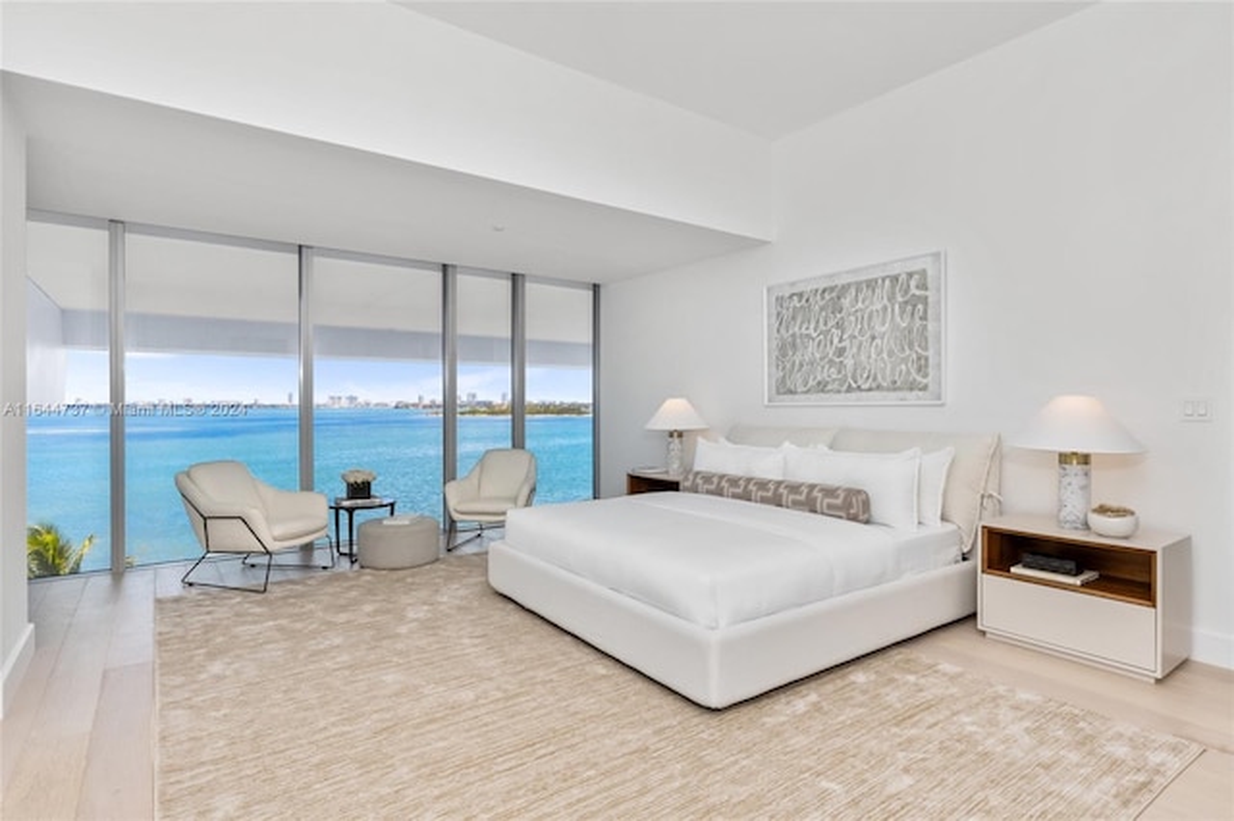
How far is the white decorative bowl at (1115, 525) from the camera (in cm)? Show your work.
Edges: (1087, 523), (1138, 525)
Actual span: about 22.4 cm
Apparent span = sqrt((1138 - 1087)^2 + (525 - 523)^2) = 51 px
Focal length: about 660 px
Depth = focal length * actual span / apparent span = 660 * 22.4 / 51 = 289.9 cm
